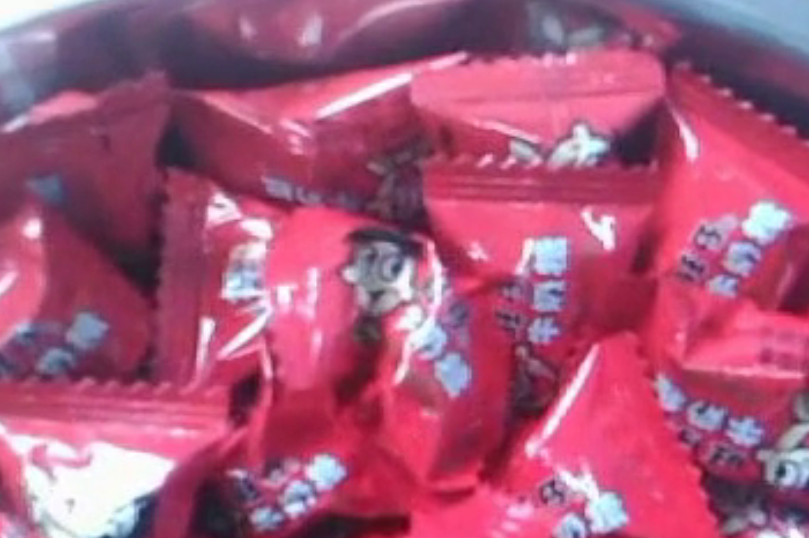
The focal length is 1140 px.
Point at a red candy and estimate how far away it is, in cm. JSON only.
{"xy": [558, 111], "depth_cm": 13.7}
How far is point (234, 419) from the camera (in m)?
0.141
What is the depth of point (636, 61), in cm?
13.9
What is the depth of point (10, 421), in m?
0.134
